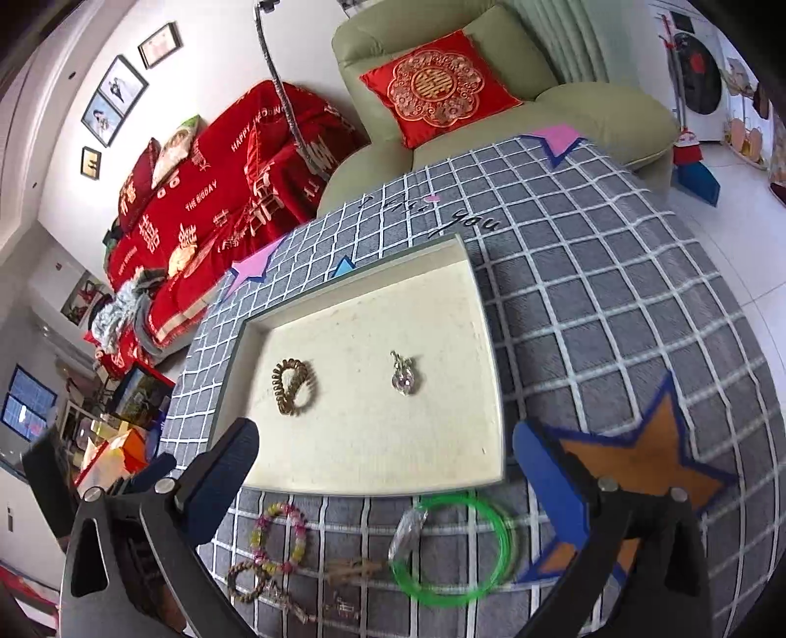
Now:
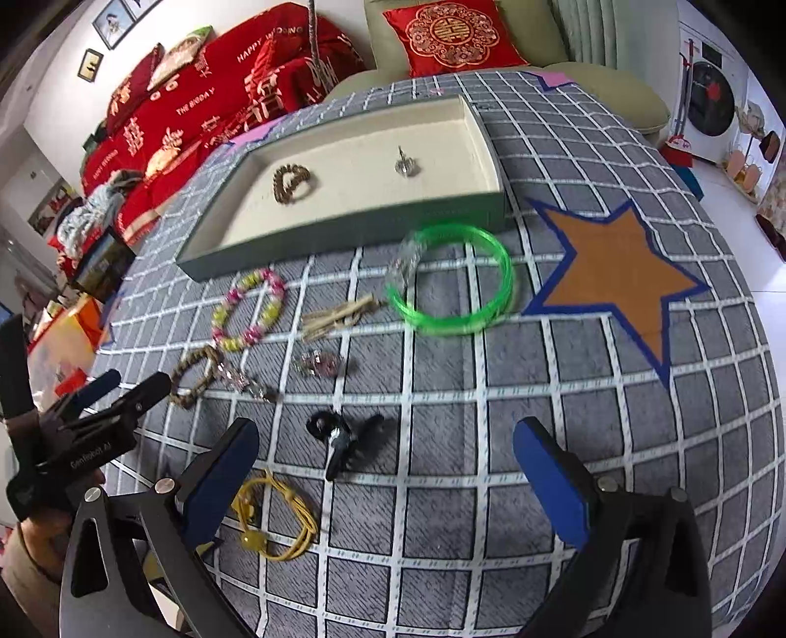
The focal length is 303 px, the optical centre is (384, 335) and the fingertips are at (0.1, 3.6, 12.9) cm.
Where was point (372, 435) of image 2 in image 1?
out of view
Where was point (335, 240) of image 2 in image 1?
[343, 493]
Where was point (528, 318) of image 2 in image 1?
[520, 587]
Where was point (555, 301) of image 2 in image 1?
[552, 567]
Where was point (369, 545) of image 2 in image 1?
out of view
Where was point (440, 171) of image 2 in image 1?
[444, 381]
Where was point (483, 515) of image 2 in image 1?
out of view
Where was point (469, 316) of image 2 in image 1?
[466, 588]
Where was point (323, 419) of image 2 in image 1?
out of view
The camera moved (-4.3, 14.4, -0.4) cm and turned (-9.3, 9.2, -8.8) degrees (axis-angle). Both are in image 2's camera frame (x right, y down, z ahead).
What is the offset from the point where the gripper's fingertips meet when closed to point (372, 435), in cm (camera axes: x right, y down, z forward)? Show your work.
Same point in image 1: out of view, so can't triangulate
Depth ≈ 15.0 cm
Right of the camera = (x - centre x) · depth / focal length = (372 - 384) · 15.0 / 303 = -0.6 cm
Down from the camera = (y - centre y) · depth / focal length = (435 - 335) · 15.0 / 303 = 5.0 cm
From the fingertips = (right, down, depth) - fingertips = (-0.6, 5.0, 15.0) - (0.1, 3.6, 12.9) = (-0.7, 1.4, 2.1) cm
If I closed now, would that point be between the fingertips? no
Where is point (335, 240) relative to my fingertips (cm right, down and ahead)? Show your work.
Same point in image 1: (343, 493)
Lens distortion: too large to triangulate
Depth ≈ 20.7 cm
Right of the camera ≈ -3.5 cm
Down from the camera ≈ -6.8 cm
From the fingertips = (right, down, depth) - fingertips = (-3.5, -6.8, 20.7) - (0.1, 3.6, 12.9) = (-3.6, -10.4, 7.8) cm
If I closed now, would that point be between the fingertips? no
